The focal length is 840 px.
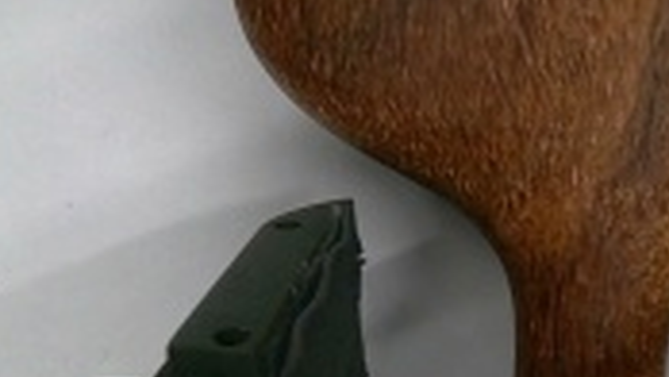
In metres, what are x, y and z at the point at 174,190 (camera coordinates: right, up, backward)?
(-0.021, -0.001, -0.121)

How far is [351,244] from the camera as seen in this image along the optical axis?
0.314ft

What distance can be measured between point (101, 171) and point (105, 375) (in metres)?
0.027

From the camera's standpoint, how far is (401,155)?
0.088 meters

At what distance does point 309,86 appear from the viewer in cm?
9.0

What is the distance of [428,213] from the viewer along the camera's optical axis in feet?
0.384

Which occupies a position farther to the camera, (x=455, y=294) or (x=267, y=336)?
(x=455, y=294)

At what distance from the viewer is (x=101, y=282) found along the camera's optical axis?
0.120 metres

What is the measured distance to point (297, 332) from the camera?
7.8 cm

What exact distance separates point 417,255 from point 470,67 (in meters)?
0.039

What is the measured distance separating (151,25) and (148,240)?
0.030 meters

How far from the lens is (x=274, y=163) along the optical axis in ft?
0.394

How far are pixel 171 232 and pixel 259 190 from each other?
0.013 meters

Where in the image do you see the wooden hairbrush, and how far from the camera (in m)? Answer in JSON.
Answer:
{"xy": [597, 94], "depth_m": 0.081}

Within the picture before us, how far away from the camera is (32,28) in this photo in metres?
0.126

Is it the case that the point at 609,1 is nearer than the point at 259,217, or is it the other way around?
the point at 609,1

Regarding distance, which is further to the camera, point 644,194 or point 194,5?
point 194,5

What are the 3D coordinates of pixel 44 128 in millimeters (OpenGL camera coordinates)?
(-38, 8, -124)
